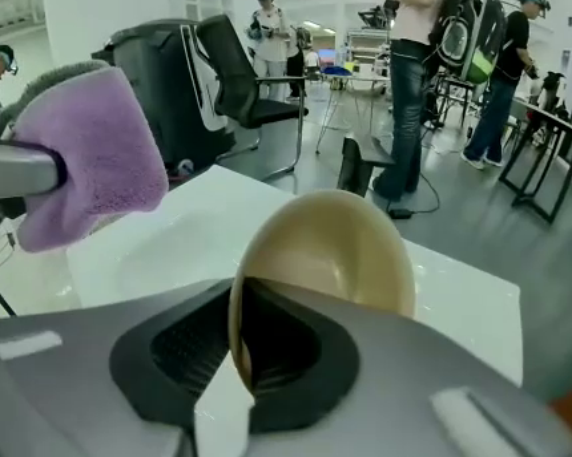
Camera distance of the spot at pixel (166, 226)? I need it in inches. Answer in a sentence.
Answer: From the lens, the spot at pixel (166, 226) is about 14.3 in away.
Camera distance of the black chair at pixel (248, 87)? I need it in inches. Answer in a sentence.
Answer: From the lens, the black chair at pixel (248, 87) is about 34.9 in away.
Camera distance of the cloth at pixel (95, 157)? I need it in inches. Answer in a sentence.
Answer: From the lens, the cloth at pixel (95, 157) is about 3.1 in away.
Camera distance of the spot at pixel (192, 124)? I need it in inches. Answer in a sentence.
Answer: From the lens, the spot at pixel (192, 124) is about 46.4 in away.
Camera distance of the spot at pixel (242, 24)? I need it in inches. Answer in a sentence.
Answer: From the lens, the spot at pixel (242, 24) is about 83.7 in away.
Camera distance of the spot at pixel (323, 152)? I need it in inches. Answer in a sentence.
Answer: From the lens, the spot at pixel (323, 152) is about 67.8 in away.
